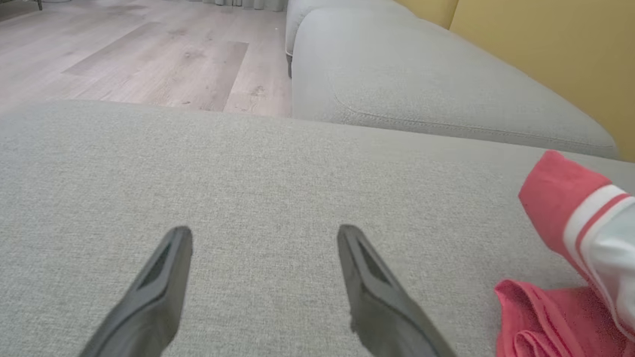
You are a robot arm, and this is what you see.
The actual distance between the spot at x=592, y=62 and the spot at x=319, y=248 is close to 92.6 cm.
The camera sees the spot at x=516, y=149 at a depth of 49.3 cm.
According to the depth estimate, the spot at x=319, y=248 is 25.6 cm from the camera.
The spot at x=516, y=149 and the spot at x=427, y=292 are 32.4 cm apart.
